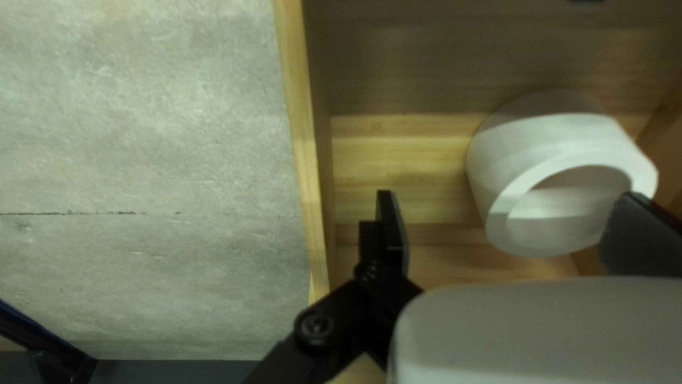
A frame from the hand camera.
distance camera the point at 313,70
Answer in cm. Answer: 9.7 cm
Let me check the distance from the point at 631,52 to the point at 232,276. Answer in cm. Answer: 28.4 cm
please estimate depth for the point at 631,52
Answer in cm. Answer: 14.7 cm
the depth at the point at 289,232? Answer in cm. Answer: 25.7 cm
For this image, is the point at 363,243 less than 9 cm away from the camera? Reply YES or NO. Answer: NO
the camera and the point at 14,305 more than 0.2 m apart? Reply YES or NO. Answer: YES
